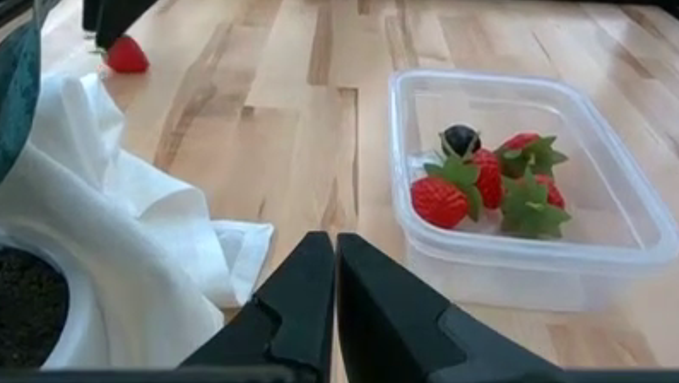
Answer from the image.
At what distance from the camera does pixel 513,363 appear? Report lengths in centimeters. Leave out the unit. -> 6.1
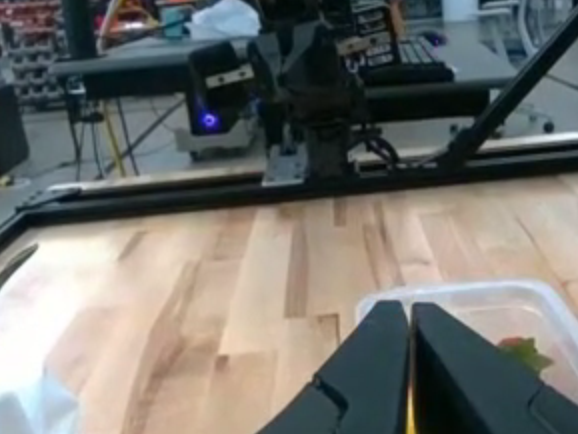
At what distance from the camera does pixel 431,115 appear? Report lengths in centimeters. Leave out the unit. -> 108.3
